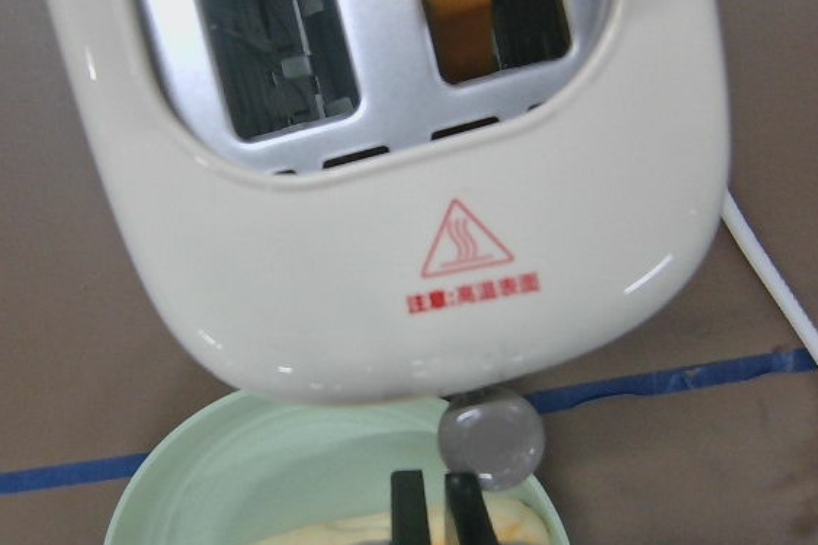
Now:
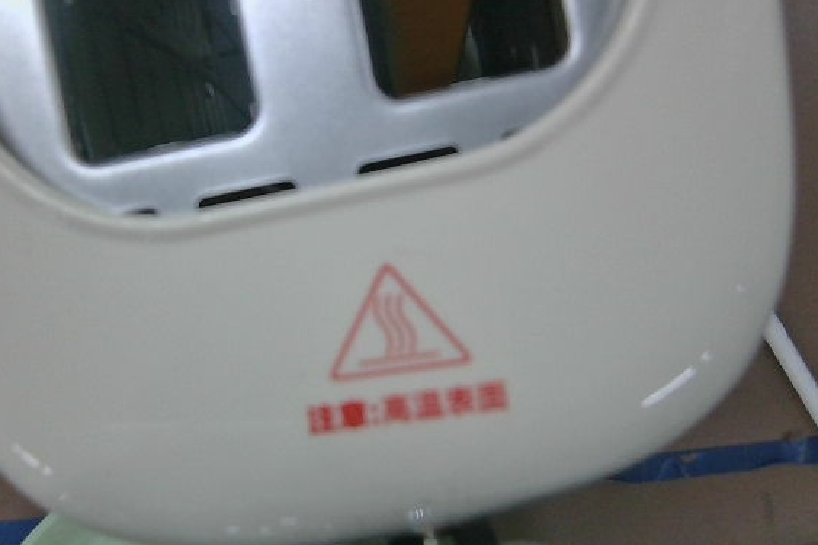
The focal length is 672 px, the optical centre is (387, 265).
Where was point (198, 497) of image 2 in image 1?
[334, 362]
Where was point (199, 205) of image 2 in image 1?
[323, 166]
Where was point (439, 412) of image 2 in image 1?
[494, 295]
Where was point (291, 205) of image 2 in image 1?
[388, 163]
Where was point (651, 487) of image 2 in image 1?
[661, 398]
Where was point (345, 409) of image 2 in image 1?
[431, 296]
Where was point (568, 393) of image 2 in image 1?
[581, 279]
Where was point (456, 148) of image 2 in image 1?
[498, 118]
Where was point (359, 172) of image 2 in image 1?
[432, 137]
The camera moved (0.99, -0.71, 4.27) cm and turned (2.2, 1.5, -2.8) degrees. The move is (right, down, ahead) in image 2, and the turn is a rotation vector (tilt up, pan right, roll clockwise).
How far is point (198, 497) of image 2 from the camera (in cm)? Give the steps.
Match in image 1: (334, 362)
Lens distortion: small
Corrected for the turn = (334, 362) rotated by (-2.2, -1.5, 2.8) degrees = (311, 386)
Shift in x = 311 - 198 = 113 px
Pixels from centre = 311 - 387 = -76 px
Depth = (focal length × move right - pixels from centre × move ahead) / shift = (672 × 0.99 - (-76) × 4.27) / 113 = (665.28 - (-324.52)) / 113 = 989.8 / 113 = 8.8 cm
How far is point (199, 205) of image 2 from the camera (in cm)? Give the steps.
Match in image 1: (323, 166)
Lens distortion: small
Corrected for the turn = (323, 166) rotated by (-2.2, -1.5, 2.8) degrees = (310, 189)
Shift in x = 310 - 199 = 111 px
Pixels from centre = 310 - 387 = -77 px
Depth = (focal length × move right - pixels from centre × move ahead) / shift = (672 × 0.99 - (-77) × 4.27) / 111 = (665.28 - (-328.79)) / 111 = 994.07 / 111 = 9.0 cm
